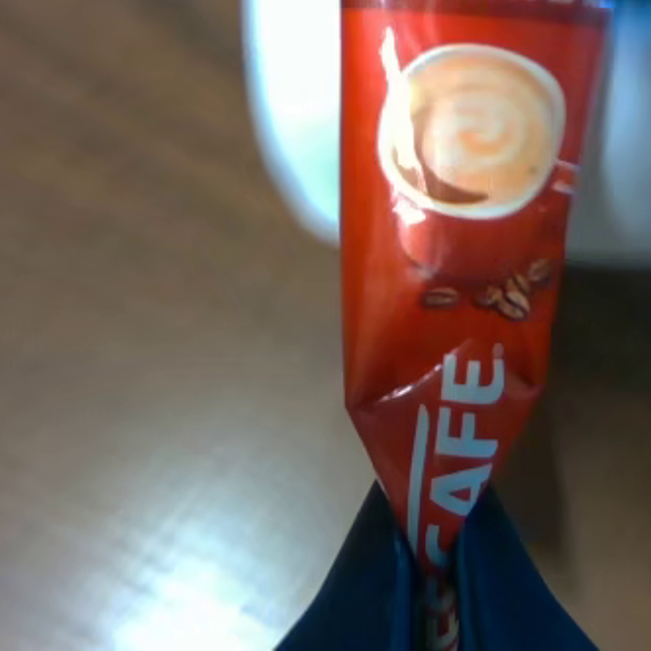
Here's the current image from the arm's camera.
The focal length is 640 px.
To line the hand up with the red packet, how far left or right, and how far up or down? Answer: 0.5 cm right and 7.0 cm up
